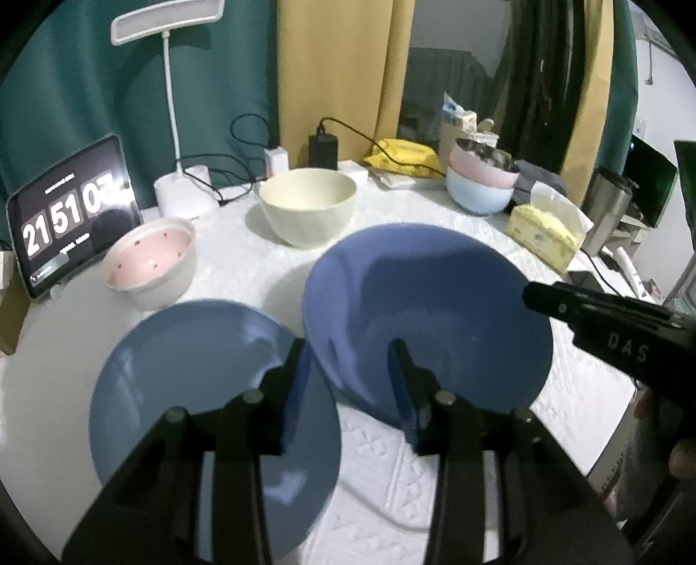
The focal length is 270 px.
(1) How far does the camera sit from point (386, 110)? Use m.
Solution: 0.422 m
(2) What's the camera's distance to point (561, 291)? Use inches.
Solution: 4.6 in
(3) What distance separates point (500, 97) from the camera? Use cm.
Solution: 90.8 cm
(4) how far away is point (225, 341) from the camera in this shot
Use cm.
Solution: 19.1 cm
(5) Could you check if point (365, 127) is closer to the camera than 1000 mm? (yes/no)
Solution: Yes
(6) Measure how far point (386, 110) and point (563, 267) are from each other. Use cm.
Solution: 40.4 cm
